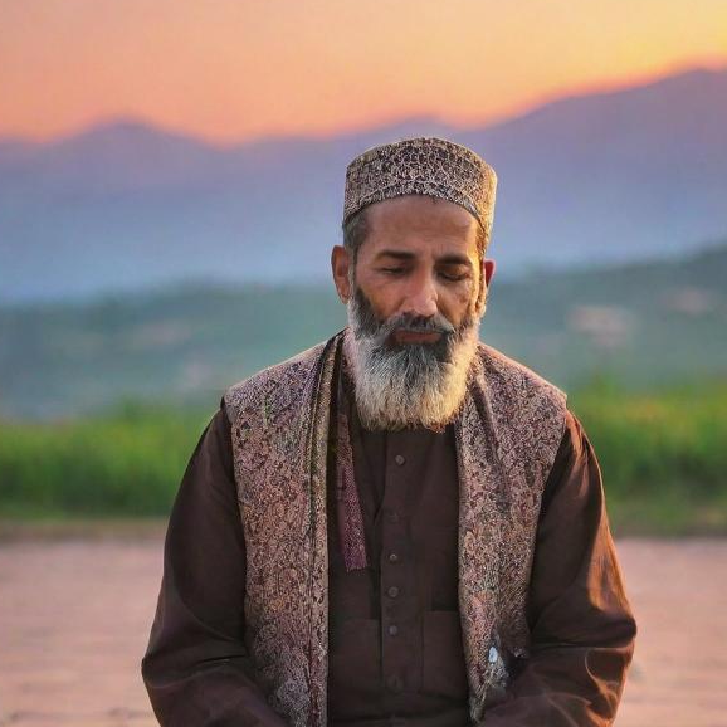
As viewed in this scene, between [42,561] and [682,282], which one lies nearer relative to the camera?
[42,561]

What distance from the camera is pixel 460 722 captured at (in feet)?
10.0

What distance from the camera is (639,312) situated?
20308 millimetres

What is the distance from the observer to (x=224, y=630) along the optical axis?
125 inches

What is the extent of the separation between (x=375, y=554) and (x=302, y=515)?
15 cm

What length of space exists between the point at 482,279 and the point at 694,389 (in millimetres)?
11423

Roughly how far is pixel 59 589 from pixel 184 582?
18.0 ft

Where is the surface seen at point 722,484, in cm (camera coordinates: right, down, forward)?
(263, 89, 1227)

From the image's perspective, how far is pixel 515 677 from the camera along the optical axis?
10.3 ft

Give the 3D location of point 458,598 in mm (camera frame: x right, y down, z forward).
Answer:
(173, 428, 3057)

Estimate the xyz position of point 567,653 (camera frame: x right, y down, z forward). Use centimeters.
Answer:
(37, 53, 305)

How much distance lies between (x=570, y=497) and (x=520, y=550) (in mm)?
139

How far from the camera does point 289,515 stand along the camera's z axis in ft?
10.2

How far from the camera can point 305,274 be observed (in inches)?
782

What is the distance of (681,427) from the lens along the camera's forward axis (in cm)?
1270

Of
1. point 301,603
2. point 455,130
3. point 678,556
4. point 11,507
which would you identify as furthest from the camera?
point 455,130

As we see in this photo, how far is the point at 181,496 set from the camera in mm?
3220

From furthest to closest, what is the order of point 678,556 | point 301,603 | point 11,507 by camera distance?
1. point 11,507
2. point 678,556
3. point 301,603

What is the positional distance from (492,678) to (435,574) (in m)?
0.22

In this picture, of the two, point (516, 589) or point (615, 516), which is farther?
point (615, 516)

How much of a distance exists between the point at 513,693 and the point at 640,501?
904cm

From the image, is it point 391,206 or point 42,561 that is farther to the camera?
point 42,561

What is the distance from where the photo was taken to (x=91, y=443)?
12.9 metres
